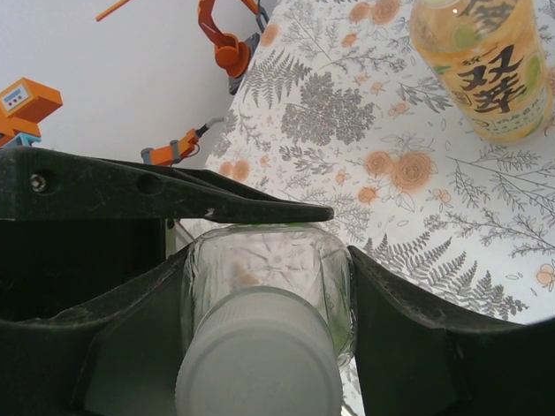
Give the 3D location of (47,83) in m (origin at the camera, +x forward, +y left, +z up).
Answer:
(0.498, 0.334, 0.181)

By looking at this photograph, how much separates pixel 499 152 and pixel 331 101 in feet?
0.72

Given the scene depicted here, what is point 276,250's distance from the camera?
0.408 feet

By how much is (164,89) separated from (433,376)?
0.64 meters

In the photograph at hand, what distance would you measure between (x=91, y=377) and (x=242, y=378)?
3.6 cm

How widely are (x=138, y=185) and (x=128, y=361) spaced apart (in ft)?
0.22

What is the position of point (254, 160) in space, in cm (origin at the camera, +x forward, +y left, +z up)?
(55.3, 3.6, 7.6)

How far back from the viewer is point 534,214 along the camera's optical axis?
11.64 inches

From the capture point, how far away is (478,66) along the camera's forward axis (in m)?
0.20

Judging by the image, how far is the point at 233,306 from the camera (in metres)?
0.10

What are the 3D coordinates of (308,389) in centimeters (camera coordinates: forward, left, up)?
(8.5, -0.8, -4.5)

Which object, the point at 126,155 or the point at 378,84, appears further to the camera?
the point at 126,155

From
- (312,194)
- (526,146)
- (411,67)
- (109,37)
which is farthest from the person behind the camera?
(109,37)

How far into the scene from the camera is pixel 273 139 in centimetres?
53.3

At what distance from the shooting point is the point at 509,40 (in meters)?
0.19

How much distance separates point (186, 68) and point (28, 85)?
0.24 m

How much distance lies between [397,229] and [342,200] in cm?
7.9

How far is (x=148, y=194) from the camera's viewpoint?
12.6cm

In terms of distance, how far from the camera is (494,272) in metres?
0.31

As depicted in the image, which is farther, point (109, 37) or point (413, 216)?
point (109, 37)

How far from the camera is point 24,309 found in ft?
0.37

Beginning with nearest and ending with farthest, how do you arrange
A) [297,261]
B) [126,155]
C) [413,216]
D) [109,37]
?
[297,261], [413,216], [109,37], [126,155]

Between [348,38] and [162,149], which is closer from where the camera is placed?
[348,38]
